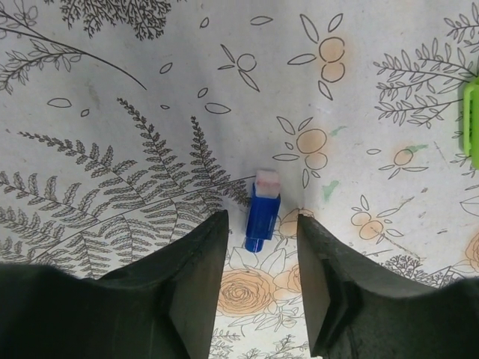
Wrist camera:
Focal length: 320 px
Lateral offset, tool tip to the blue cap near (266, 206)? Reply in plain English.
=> Looks like 0.003m to the right.
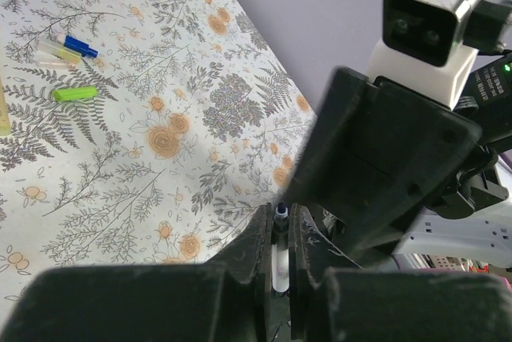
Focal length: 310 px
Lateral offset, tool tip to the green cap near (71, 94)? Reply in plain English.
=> Looks like 0.234m to the left.
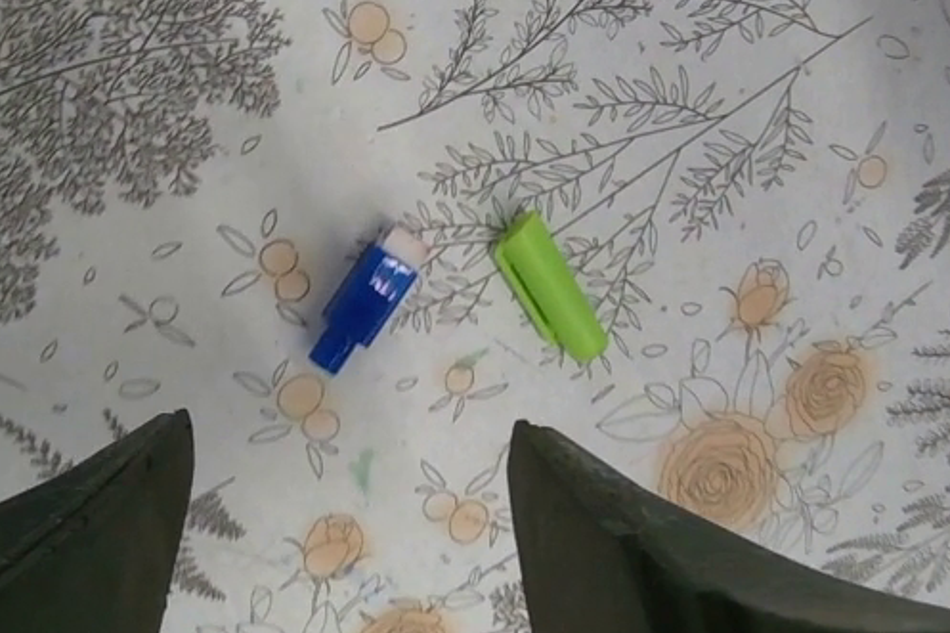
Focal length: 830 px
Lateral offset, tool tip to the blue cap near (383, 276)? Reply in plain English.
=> Looks like 0.009m to the right.
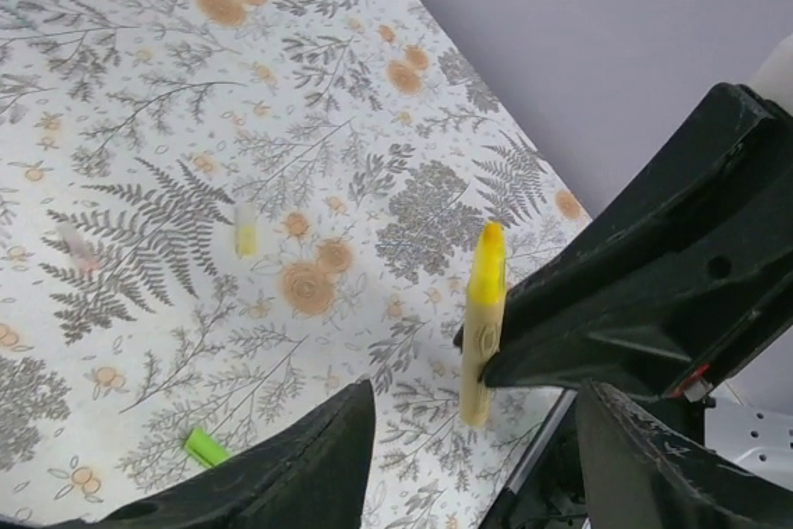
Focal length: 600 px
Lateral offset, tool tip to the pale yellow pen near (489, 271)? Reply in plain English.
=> Looks like 0.003m to the right.
